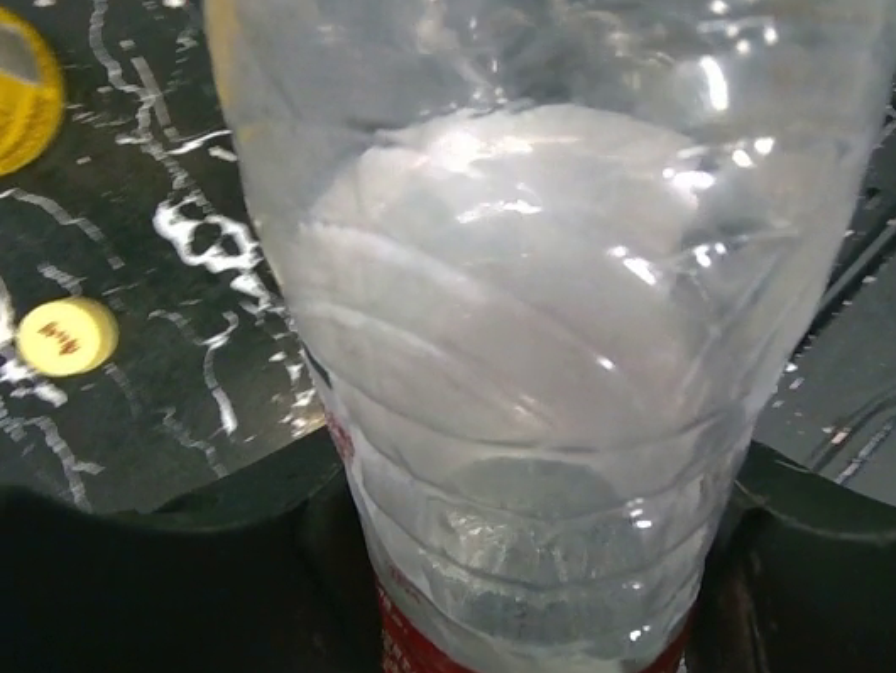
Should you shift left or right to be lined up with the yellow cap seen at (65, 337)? Going by the photo, left.
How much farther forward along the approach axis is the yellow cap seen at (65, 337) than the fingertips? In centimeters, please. 7.1 centimetres from the fingertips.
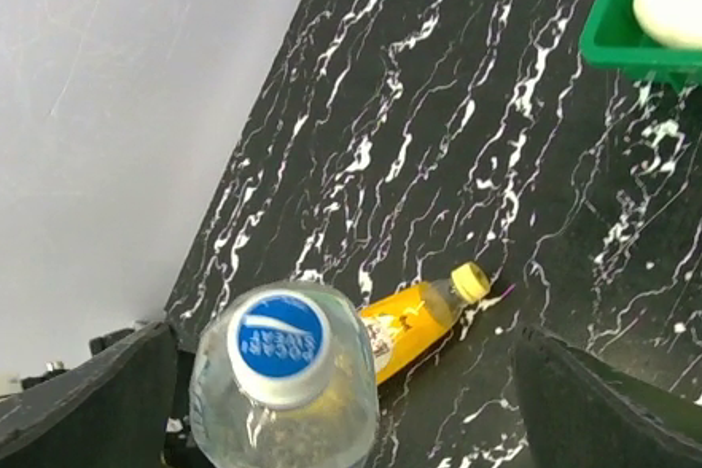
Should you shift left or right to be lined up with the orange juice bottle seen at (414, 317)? Going by the photo, right.
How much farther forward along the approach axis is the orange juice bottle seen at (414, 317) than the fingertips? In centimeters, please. 21.0 centimetres from the fingertips.
